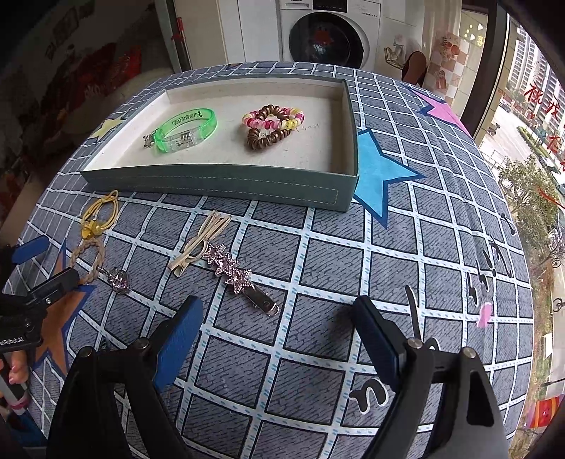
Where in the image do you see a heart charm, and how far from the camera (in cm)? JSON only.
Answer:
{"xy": [120, 281], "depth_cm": 13.1}

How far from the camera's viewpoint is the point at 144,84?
79.6cm

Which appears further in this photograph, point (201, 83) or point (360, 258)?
point (201, 83)

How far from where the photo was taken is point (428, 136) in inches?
8.03

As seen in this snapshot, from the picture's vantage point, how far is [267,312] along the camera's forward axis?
119 millimetres

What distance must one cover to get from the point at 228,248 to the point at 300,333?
2.83 inches

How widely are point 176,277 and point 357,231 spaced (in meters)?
0.129

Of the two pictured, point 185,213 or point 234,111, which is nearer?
point 185,213

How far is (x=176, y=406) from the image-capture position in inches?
3.62

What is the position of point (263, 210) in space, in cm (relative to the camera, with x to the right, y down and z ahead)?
(-0.9, -2.2, 15.9)

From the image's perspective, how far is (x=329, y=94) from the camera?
0.799 ft

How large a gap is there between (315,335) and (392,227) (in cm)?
9.5

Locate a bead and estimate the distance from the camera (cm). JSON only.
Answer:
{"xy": [97, 215], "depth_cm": 17.1}

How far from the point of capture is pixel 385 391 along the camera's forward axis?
0.091 metres

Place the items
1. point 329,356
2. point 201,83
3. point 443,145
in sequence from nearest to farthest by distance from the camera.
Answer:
point 329,356 → point 443,145 → point 201,83

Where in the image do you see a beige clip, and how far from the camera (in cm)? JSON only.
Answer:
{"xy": [200, 244], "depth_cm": 14.6}

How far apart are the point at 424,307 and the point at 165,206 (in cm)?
21.2

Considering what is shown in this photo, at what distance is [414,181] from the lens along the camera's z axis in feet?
0.551

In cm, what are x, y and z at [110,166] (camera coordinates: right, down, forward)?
(-21.8, -9.9, 21.1)

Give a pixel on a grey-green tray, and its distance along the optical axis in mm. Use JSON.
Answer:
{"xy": [219, 178], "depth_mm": 146}

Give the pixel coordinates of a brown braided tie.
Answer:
[87,260]

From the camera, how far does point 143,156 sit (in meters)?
0.209

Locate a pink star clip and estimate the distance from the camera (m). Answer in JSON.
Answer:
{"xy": [240, 279], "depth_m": 0.125}
